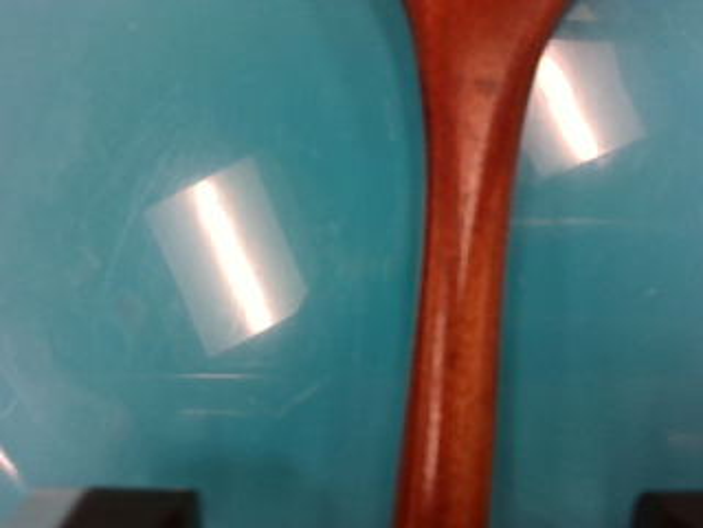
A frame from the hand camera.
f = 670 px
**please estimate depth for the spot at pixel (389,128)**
3.0 inches.

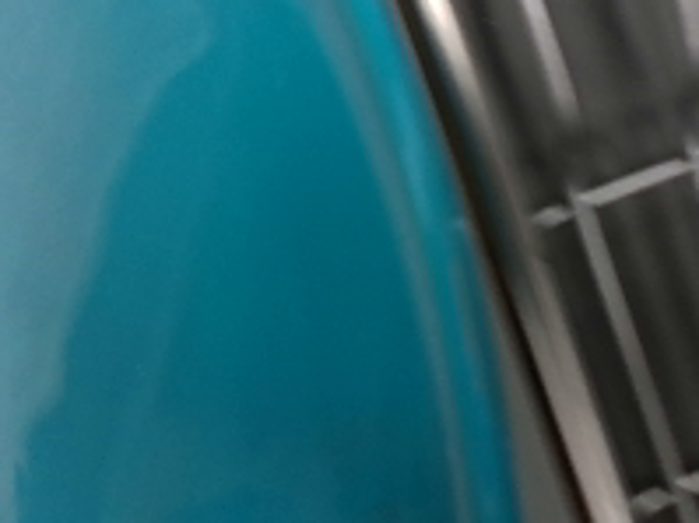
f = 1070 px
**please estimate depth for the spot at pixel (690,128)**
10.8 inches.

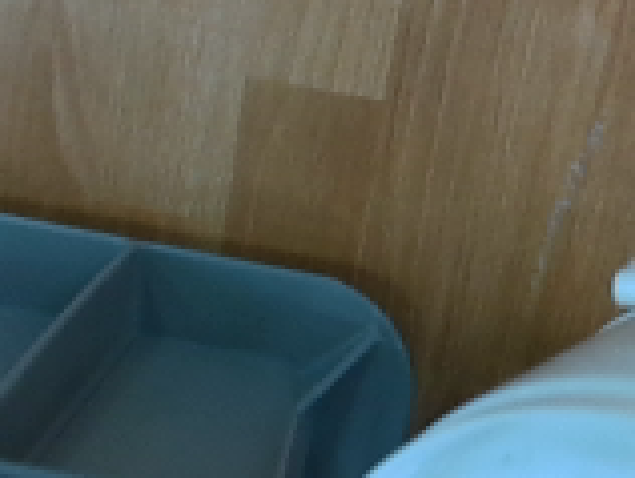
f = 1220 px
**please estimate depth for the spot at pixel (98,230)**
10.1 inches.

